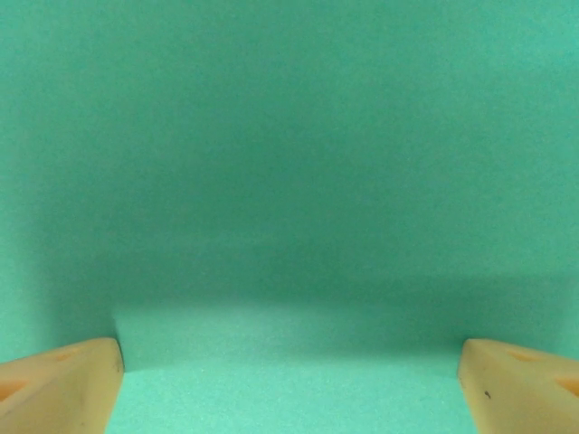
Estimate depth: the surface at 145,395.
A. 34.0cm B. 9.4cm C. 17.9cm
B.
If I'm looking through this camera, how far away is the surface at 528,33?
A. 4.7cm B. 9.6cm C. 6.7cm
C.
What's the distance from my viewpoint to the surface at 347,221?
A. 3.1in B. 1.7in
A.
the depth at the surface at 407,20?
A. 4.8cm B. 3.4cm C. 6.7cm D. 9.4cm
C.
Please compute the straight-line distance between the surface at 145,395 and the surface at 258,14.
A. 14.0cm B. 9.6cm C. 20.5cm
B.
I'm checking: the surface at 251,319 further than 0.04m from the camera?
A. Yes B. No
A.
